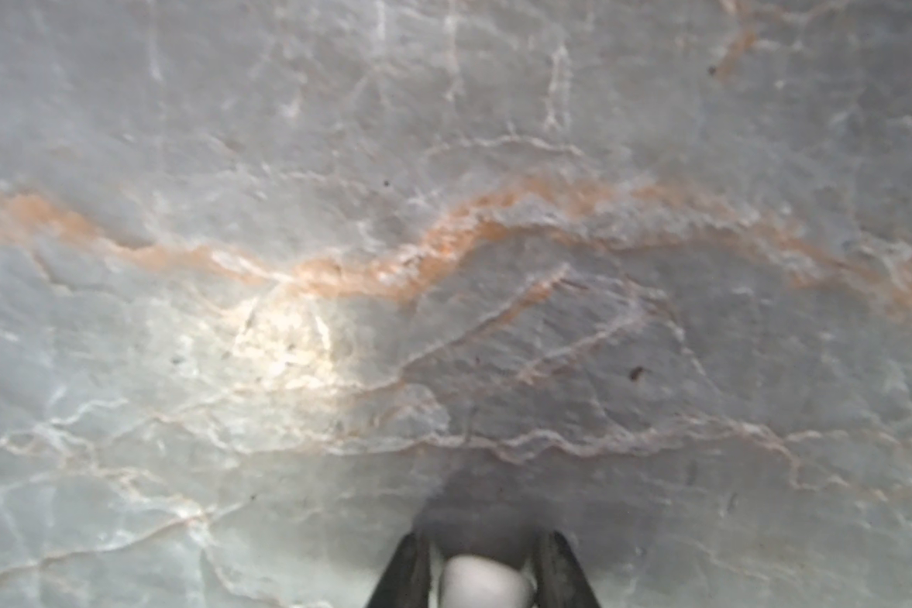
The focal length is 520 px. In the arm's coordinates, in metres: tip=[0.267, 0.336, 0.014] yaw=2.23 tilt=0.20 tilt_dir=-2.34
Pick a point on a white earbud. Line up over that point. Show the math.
White earbud: pixel (484, 591)
Where the gripper would land: (474, 563)
Error right in the image ≈ 0.002 m
Error up in the image ≈ 0.000 m
Image right, in the arm's axes = (cos(yaw), sin(yaw)) = (cos(2.23), sin(2.23)) = (-0.612, 0.790)
Image up, in the arm's axes = (-sin(yaw), cos(yaw)) = (-0.790, -0.612)
Move = error right · image right + error up · image up = 0.002 · (-0.612, 0.790) + 0.000 · (-0.790, -0.612) = (-0.001, 0.002) m
Goal = tip + move = (0.267, 0.336) + (-0.001, 0.002) = (0.266, 0.338) m
Distance to move = √((-0.001)² + 0.002²) = 0.002 m
Lined up before the move (within 0.02 m)? 0.002 < 0.02, so yes
